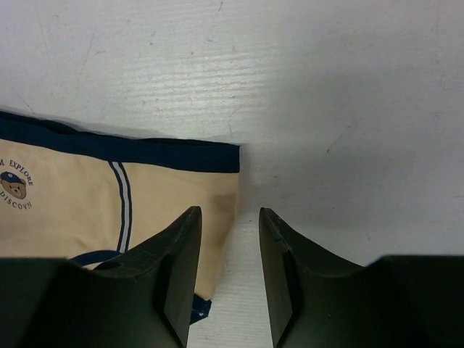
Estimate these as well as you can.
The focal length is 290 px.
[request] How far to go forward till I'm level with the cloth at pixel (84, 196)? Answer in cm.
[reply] 3.3 cm
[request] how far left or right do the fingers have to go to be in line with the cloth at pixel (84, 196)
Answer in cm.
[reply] left 9.8 cm
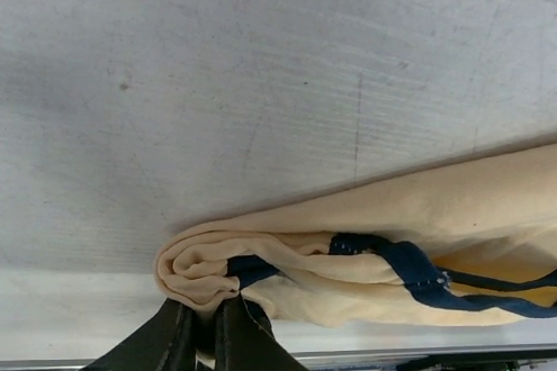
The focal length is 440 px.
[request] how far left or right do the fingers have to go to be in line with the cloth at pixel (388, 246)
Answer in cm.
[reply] right 5.0 cm
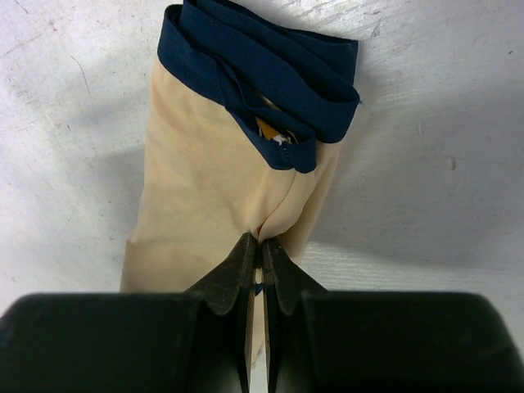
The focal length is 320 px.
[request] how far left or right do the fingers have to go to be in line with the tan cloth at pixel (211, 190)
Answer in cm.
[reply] left 2.0 cm
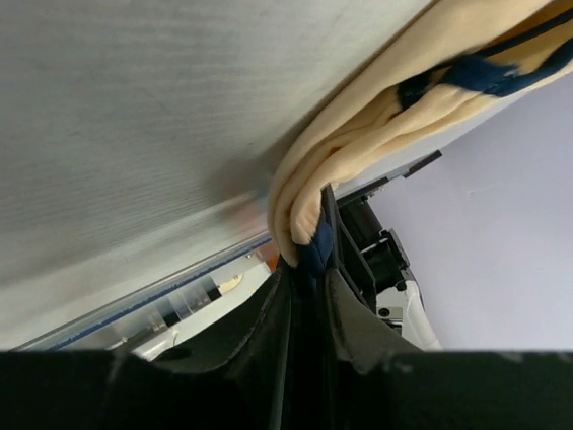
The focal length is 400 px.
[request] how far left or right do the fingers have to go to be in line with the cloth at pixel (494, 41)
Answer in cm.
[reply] right 5.0 cm
